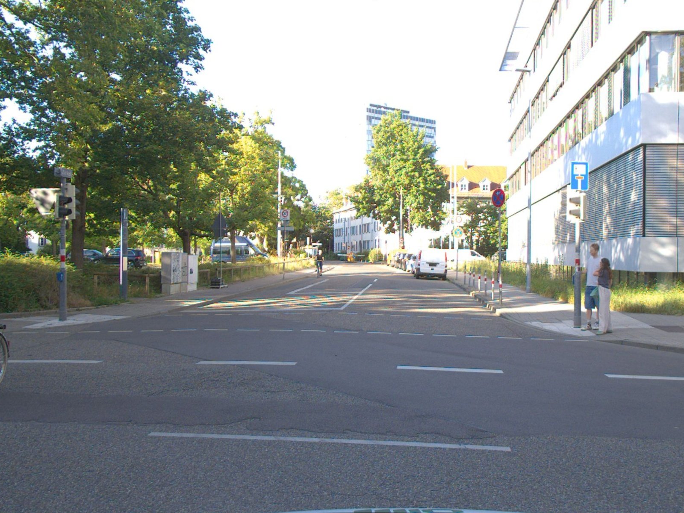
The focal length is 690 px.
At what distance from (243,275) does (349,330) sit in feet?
77.6

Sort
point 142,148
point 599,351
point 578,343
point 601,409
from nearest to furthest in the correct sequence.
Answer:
point 601,409 → point 599,351 → point 578,343 → point 142,148

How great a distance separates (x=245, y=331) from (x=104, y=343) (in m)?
2.69

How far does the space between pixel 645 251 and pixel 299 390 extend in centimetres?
1924

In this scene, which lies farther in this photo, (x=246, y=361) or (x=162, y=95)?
(x=162, y=95)

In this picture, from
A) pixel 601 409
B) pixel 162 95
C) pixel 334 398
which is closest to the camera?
pixel 601 409

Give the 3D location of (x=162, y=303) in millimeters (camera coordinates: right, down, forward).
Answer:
(-5754, 1452, 22484)

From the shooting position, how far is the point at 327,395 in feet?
25.2

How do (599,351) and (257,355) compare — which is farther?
(599,351)

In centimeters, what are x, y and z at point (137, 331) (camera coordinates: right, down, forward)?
(-430, 151, 1474)

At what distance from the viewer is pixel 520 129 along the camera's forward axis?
60.7 m

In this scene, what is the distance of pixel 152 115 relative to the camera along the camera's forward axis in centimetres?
2378

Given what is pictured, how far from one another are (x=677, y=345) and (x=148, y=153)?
71.5ft

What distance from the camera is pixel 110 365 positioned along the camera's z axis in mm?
10021

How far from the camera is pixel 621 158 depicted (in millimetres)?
27139

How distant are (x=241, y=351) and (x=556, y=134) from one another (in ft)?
115

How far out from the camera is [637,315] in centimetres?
1697

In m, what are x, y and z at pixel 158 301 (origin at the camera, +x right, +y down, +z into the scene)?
(-6.15, 1.43, 23.43)

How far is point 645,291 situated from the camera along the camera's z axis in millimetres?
20340

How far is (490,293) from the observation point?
26.3 m

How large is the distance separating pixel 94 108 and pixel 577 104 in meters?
24.8

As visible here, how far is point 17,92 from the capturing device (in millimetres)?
23285
